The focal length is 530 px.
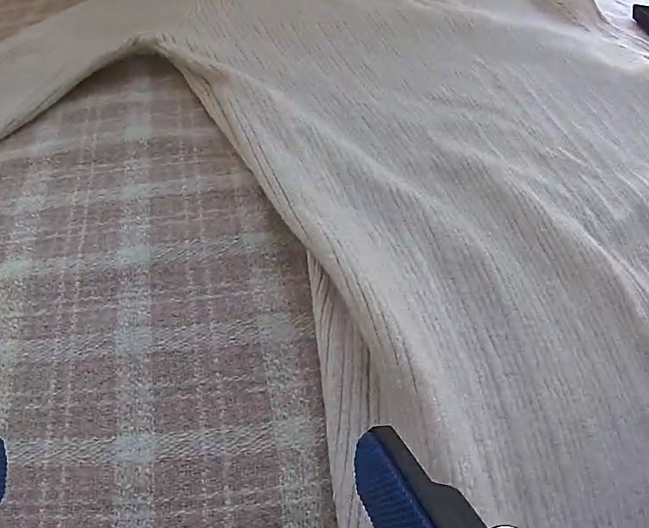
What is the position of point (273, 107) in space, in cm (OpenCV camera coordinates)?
(-2.3, -7.6, 25.1)

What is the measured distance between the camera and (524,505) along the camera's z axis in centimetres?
13.8

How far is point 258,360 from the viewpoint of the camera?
0.165 metres

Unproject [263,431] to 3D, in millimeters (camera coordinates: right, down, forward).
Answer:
(-17, 49, 150)

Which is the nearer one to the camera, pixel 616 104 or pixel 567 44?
pixel 616 104

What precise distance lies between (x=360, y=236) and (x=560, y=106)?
0.618ft

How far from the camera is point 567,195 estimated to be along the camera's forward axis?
0.235m

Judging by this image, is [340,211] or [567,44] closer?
[340,211]

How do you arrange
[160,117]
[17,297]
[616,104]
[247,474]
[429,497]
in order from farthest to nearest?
[616,104]
[160,117]
[17,297]
[247,474]
[429,497]

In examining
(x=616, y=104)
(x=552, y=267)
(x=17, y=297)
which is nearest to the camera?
(x=17, y=297)

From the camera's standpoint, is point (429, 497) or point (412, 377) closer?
point (429, 497)

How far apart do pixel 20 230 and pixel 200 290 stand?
0.280 ft

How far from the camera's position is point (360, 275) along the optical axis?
18.3cm

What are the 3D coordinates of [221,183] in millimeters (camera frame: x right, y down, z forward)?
(-43, -34, 218)

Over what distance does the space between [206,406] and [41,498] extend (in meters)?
0.057

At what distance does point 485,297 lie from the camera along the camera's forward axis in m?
0.187

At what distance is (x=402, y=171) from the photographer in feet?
0.753

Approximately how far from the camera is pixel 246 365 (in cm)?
16.4

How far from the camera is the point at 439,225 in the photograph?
21.0cm

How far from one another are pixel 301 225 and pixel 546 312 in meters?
0.099

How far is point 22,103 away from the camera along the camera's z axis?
0.795 ft

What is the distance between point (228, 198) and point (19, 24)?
10.81 inches

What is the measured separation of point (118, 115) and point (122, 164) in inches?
1.70
